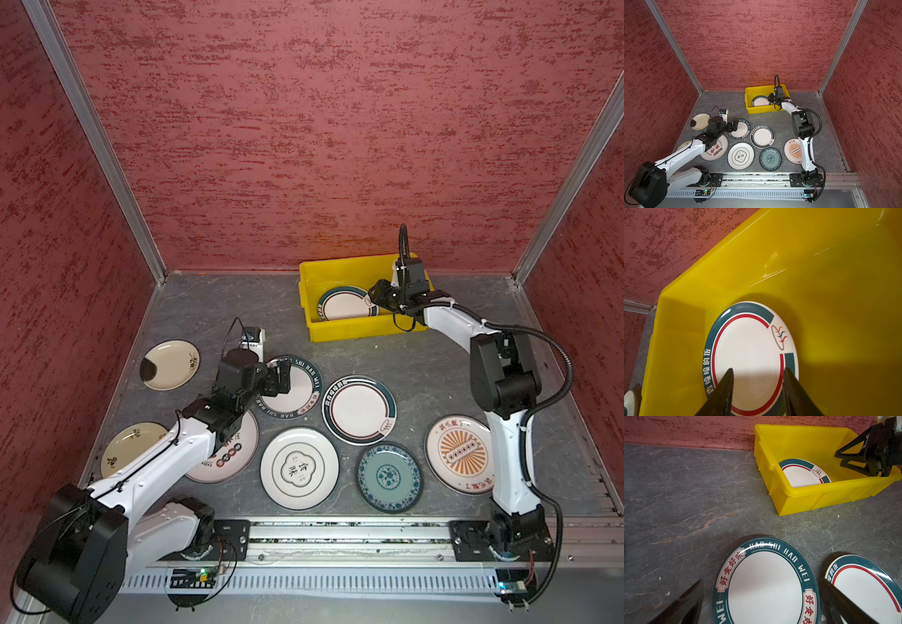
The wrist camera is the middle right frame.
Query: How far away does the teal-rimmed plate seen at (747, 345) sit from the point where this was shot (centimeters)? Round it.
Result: about 19 centimeters
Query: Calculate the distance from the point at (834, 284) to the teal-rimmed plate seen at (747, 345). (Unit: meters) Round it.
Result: about 0.15 meters
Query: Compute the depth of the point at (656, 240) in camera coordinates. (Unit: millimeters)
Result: about 201 millimeters
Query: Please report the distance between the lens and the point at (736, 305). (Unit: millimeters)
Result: about 207 millimeters
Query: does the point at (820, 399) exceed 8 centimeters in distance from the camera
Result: yes
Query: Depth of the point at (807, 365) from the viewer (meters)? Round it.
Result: about 0.15 meters
